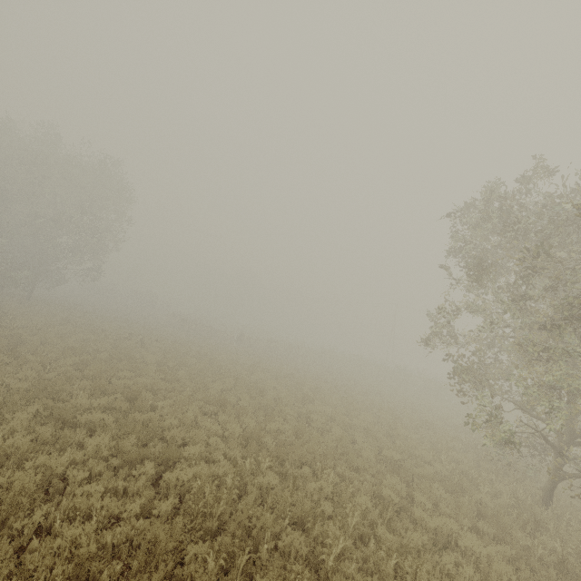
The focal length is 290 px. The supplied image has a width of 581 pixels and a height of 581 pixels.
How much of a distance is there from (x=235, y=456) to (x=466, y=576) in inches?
232

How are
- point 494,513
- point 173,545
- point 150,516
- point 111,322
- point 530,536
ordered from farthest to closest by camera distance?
point 111,322
point 494,513
point 530,536
point 150,516
point 173,545

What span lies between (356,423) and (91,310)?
3306cm

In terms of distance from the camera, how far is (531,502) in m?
9.45

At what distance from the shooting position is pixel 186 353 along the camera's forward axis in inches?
839

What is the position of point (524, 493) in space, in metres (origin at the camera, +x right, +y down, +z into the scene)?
(7.73, 6.71, 9.61)

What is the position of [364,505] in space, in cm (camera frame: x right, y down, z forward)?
(177, 514, 696)

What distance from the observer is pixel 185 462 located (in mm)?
7707

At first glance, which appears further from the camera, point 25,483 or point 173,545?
point 25,483

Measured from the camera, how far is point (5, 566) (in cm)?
424

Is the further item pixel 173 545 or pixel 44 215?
pixel 44 215

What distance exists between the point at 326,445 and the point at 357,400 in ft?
30.0

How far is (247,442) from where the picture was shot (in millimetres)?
9859

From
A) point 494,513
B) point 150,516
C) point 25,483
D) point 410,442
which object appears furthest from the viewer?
point 410,442

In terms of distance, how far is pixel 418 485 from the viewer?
29.1 feet

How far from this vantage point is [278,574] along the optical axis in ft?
14.9

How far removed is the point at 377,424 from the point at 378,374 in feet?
65.9

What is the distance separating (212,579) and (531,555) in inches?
301

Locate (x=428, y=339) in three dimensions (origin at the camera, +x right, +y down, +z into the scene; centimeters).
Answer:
(609, 215, 1286)

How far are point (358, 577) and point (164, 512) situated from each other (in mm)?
3684

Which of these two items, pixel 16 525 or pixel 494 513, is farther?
pixel 494 513

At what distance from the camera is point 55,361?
1262 centimetres
